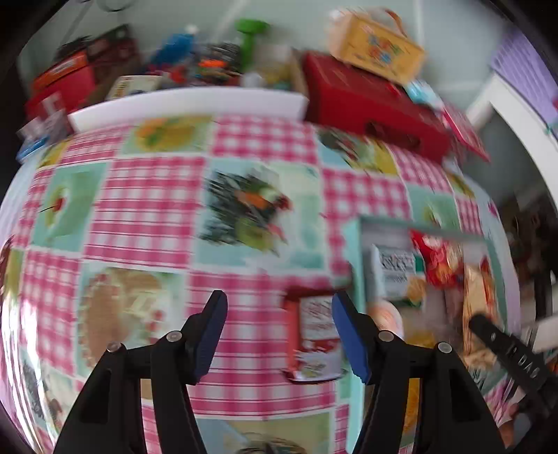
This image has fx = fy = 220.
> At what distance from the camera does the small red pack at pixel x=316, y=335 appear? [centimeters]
Depth: 16.7 centimeters.
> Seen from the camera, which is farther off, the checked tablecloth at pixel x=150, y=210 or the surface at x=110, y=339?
The checked tablecloth at pixel x=150, y=210 is further.
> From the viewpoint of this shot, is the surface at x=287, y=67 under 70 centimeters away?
Yep.
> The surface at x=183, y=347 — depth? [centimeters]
About 6.9 centimeters.
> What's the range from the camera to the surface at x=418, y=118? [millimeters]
It's roughly 311 millimeters from the lens.
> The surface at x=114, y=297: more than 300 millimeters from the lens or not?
Nope.
